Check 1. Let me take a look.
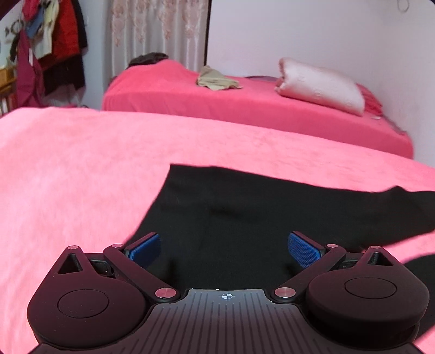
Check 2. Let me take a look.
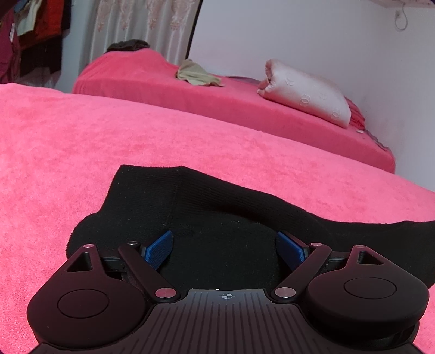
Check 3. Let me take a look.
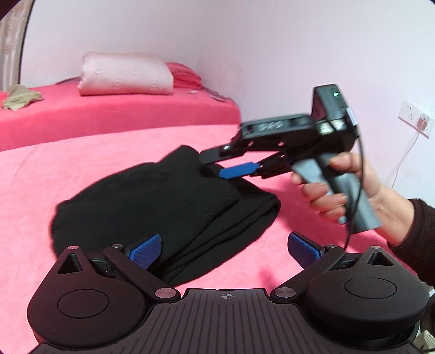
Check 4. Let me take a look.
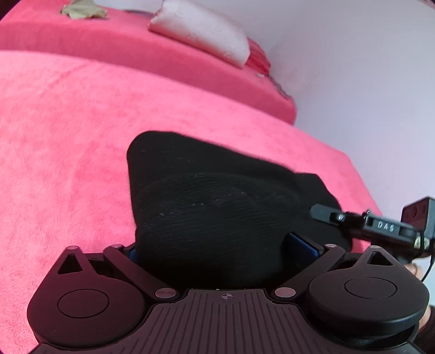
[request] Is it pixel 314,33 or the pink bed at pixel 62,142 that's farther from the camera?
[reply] pixel 314,33
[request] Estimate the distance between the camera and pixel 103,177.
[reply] 16.8 centimetres
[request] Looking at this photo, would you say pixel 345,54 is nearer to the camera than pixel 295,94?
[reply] yes
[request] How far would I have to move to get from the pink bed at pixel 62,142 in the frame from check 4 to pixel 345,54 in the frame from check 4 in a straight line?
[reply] 139.2 centimetres
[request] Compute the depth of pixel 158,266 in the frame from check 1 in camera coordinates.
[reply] 19.5 centimetres
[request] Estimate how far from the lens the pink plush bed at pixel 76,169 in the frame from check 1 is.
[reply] 31.2 centimetres
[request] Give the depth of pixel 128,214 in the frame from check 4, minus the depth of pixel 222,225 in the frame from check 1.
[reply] -8.2 centimetres
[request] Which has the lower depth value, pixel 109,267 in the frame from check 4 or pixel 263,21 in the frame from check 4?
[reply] pixel 109,267 in the frame from check 4
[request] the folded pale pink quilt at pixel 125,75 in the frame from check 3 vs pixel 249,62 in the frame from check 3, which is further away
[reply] pixel 249,62 in the frame from check 3
